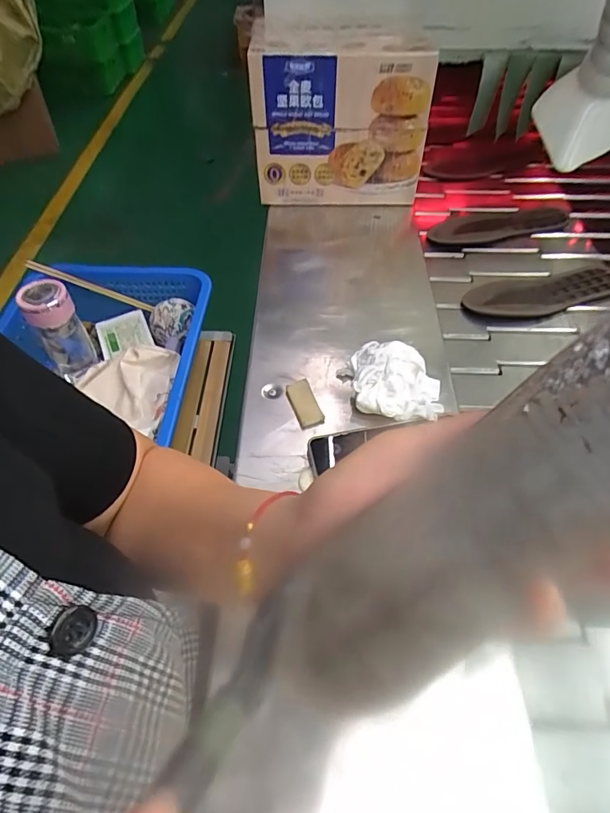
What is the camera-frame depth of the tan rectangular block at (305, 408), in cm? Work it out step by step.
Edge pixels: (293, 381), (315, 427)
Real size across the line of sight ≈ 5.8 cm
Size in pixels = √((315 - 293)² + (427 - 381)²) = 51 px
Focal length ≈ 460 px
Distance from the camera = focal length · real size / size in pixels = 460 · 5.8 / 51 = 52.3 cm
